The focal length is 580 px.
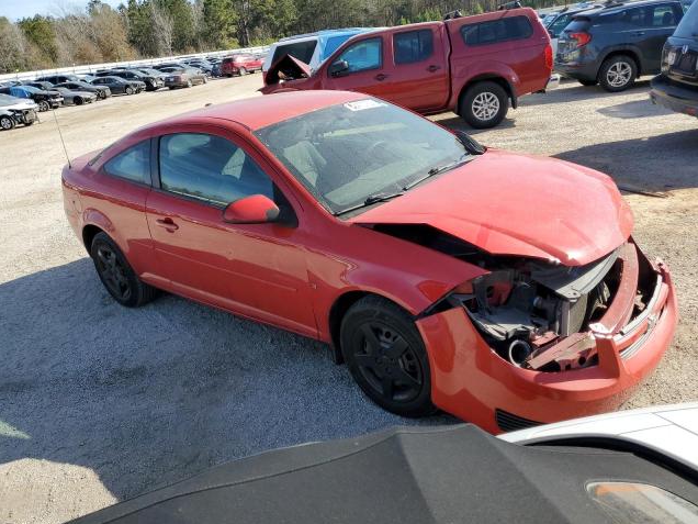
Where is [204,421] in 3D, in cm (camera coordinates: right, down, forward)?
(-87, 96, 351)

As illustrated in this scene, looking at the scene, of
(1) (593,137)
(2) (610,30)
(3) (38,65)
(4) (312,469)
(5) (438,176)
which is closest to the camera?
(4) (312,469)

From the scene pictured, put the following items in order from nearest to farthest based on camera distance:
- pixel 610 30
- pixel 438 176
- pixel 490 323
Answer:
pixel 490 323 < pixel 438 176 < pixel 610 30

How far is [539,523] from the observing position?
1.31m

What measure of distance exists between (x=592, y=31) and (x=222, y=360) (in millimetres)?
10873

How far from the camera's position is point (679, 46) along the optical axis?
6983 millimetres

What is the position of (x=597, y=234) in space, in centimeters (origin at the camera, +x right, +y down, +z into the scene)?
(126, -14, 295)

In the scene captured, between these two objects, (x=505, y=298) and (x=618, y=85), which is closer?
(x=505, y=298)

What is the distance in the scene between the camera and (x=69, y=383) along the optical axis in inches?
164

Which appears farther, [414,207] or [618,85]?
[618,85]

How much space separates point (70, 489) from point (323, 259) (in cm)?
183

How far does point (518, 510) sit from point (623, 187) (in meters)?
5.66

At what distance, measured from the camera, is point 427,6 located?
7447cm

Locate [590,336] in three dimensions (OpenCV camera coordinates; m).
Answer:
(1.12, 0.35, 2.70)

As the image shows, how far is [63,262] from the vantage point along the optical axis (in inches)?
260

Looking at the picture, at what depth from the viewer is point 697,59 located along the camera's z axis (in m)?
6.69

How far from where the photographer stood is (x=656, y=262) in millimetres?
3437

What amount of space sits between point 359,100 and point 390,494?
344cm

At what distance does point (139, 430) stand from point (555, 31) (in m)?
18.3

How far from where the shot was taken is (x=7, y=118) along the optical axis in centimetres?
2352

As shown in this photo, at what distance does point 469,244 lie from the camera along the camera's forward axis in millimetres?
2889

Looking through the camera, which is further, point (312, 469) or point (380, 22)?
point (380, 22)

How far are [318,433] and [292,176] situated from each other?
148 cm
